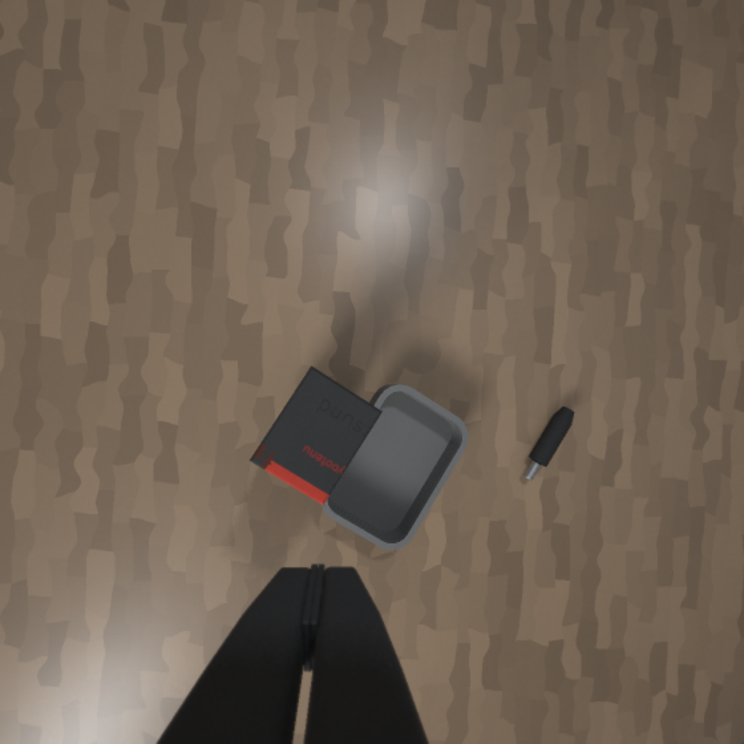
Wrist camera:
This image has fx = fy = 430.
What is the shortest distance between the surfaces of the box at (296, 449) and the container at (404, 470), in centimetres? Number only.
0.9
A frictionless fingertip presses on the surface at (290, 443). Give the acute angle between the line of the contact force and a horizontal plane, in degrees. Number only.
90
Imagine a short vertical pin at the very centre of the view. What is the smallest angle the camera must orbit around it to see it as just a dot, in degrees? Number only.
8
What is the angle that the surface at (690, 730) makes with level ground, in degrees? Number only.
0
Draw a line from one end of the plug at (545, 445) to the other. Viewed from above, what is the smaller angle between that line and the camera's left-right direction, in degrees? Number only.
57
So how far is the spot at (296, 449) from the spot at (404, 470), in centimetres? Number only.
11.7
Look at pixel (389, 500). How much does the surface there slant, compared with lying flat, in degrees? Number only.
0
